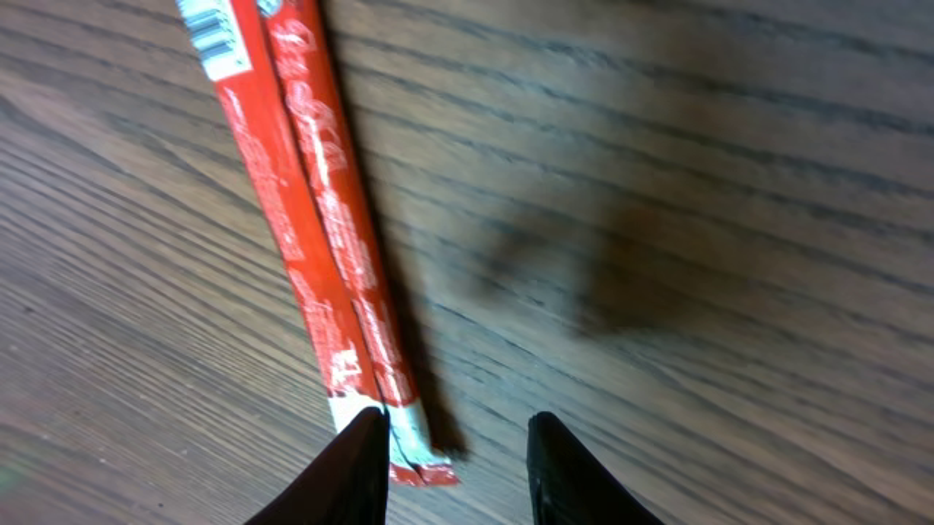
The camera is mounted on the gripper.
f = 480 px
the red snack bar lateral position vs fingertips (m; use signs: + is right)	-0.038
fingertips to the red snack bar along approach axis (m)	0.032
vertical aim offset for the red snack bar, gripper frame (m; positive means up)	+0.060
